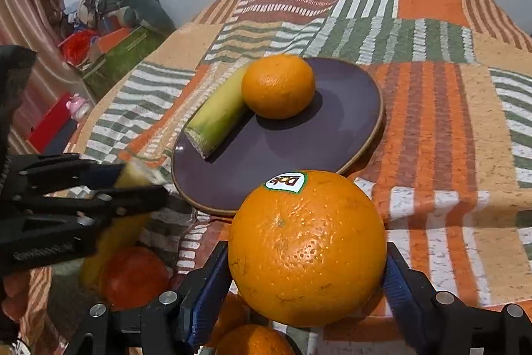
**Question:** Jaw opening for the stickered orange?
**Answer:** 6.2 centimetres

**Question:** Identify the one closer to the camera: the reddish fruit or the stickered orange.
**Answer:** The stickered orange

